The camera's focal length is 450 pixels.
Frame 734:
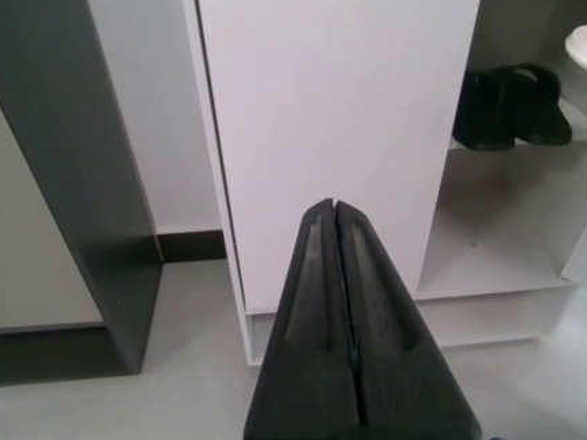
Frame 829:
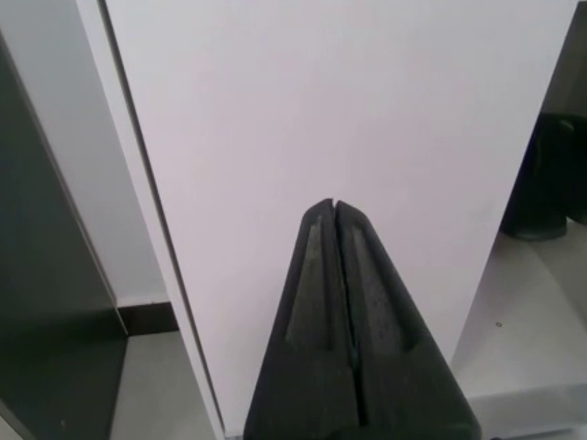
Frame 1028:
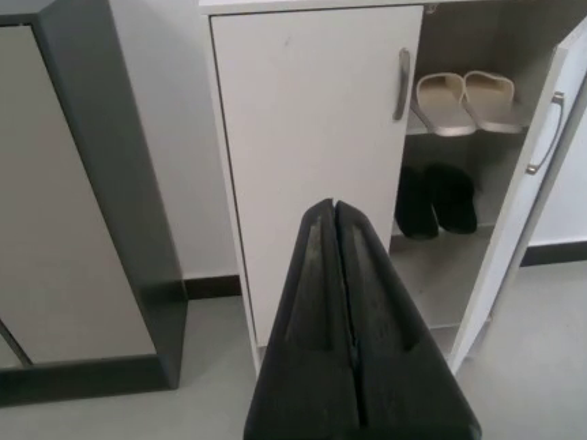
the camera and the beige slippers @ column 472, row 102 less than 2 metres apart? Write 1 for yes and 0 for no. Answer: 1
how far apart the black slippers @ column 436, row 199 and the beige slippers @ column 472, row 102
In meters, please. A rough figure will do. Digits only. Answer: 0.21
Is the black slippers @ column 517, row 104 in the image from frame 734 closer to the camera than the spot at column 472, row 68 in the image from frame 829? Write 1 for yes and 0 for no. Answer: 0
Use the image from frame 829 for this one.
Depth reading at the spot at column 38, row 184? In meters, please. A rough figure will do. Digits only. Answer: 0.54
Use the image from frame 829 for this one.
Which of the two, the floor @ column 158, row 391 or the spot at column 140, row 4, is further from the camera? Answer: floor @ column 158, row 391
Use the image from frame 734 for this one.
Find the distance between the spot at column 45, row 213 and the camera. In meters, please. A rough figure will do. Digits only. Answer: 0.52
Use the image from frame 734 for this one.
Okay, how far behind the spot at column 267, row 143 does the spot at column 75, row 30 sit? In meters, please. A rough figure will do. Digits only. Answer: 0.12
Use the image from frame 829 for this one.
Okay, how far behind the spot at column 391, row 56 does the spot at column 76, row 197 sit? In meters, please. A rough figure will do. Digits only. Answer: 0.37
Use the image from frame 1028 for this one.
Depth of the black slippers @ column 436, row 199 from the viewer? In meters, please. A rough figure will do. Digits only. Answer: 0.89
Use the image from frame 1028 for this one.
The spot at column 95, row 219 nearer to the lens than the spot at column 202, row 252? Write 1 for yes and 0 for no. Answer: 1
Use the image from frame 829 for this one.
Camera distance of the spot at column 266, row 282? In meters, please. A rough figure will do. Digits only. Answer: 0.37
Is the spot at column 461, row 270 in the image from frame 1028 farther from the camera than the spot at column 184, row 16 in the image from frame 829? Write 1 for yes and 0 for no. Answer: 1
